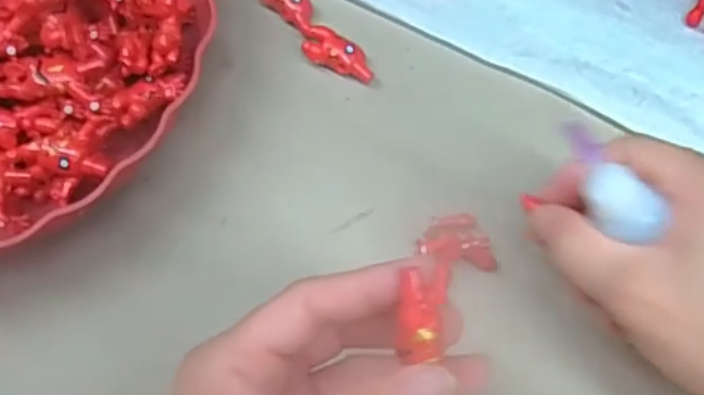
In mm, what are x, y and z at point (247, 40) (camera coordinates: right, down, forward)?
(-55, -82, 389)

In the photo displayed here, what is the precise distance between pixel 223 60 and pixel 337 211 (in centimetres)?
10.4

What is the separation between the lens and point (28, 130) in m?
0.332

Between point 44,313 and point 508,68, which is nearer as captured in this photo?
point 44,313

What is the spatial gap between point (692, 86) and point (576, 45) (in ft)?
0.188

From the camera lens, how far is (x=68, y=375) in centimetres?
32.3

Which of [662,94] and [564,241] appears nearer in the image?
[564,241]

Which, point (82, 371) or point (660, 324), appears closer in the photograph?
point (660, 324)

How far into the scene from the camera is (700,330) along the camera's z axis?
233mm

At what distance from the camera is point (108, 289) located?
333mm

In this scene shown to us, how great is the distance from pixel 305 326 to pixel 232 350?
24 mm

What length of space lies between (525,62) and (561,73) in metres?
0.018

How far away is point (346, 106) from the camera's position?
37.2 centimetres

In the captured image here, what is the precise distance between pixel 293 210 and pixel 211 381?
0.132m

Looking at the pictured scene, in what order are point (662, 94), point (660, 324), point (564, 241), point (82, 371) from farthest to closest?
1. point (662, 94)
2. point (82, 371)
3. point (564, 241)
4. point (660, 324)

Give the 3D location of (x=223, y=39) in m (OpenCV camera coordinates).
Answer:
(-0.068, -0.084, 0.390)

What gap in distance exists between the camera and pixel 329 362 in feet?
0.882

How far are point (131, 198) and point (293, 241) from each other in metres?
0.079

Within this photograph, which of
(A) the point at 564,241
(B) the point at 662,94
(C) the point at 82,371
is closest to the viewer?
(A) the point at 564,241

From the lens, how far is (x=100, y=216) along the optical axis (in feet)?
1.132

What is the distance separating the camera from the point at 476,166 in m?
0.355

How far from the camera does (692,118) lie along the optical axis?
354 millimetres

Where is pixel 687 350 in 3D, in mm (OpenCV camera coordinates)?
(103, 47, 234)
